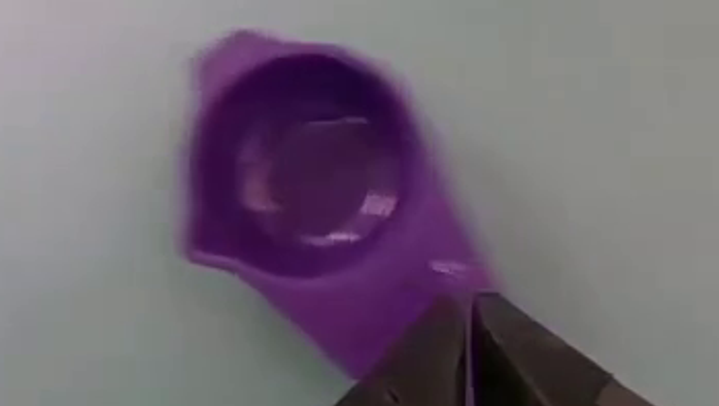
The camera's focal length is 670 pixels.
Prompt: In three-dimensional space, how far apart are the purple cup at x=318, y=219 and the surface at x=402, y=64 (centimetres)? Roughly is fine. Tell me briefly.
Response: About 5 cm.

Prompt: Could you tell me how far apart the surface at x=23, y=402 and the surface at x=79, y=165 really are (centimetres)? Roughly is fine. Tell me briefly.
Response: Around 6 cm, point to point.

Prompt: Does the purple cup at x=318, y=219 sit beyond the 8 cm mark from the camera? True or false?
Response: true

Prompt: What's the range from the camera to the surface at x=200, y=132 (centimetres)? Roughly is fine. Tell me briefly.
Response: Close to 15 cm.

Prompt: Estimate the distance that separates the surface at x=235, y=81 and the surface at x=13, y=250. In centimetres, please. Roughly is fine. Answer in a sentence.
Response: I get 7 cm.

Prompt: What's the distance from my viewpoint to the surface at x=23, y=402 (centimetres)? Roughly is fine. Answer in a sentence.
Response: I'd estimate 17 cm.

